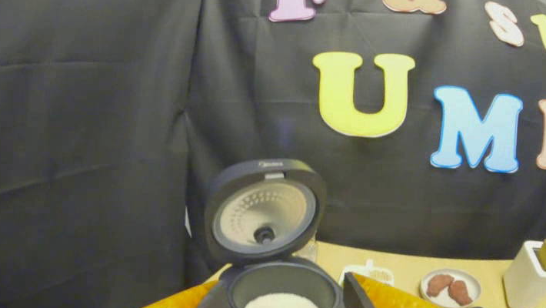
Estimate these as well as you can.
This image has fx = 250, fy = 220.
Any idea how far the spot at pixel <336, 262> is from the spot at pixel <176, 260>? Measure in inches. No need to be exact.

about 28 in

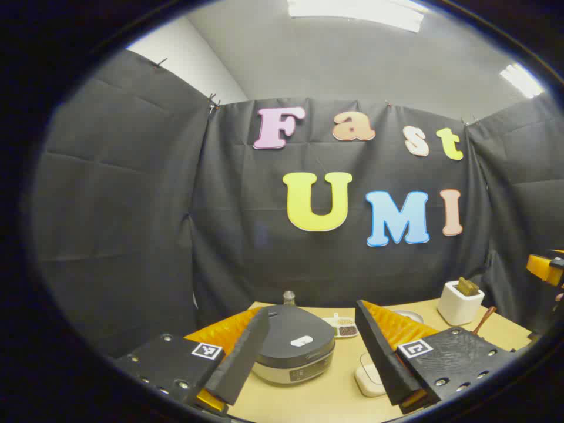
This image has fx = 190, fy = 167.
Any idea how far the rice cooker near <294, 352> is from the small bottle near <288, 297>? Measure in inches. No need to be exact.

about 15 in

